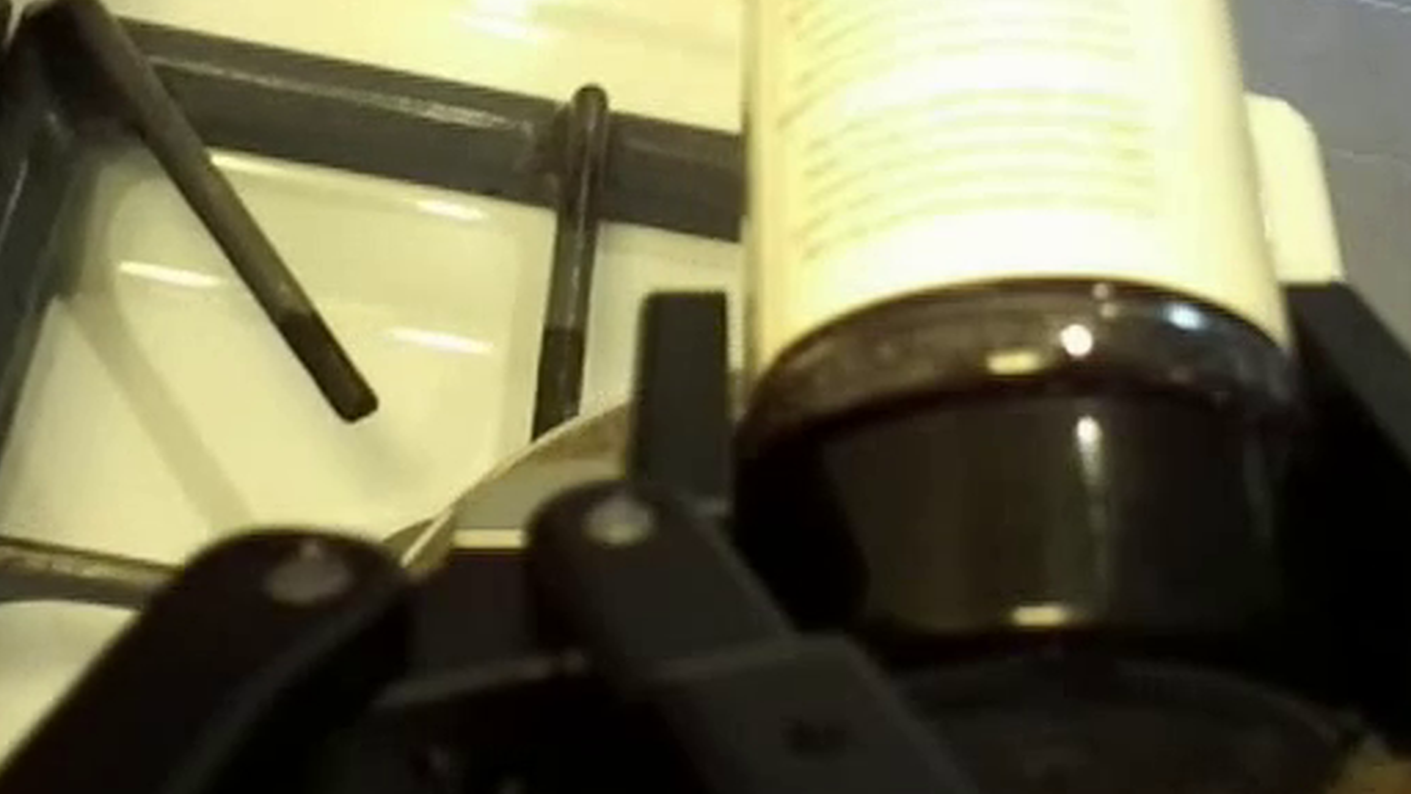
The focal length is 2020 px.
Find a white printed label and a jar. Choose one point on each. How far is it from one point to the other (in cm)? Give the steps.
White printed label: at (998, 117), depth ≈ 15.3 cm
Jar: at (1023, 379), depth ≈ 13.8 cm
Difference across the image ≈ 1.8 cm
Depth difference = 15.3 − 13.8 = 1.5 cm
Straight-line distance = √(difference across the image² + depth difference²) = √(1.8² + 1.5²) = 2.3 cm
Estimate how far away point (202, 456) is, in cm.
37.6
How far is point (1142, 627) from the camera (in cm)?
12.9
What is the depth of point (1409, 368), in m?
0.147
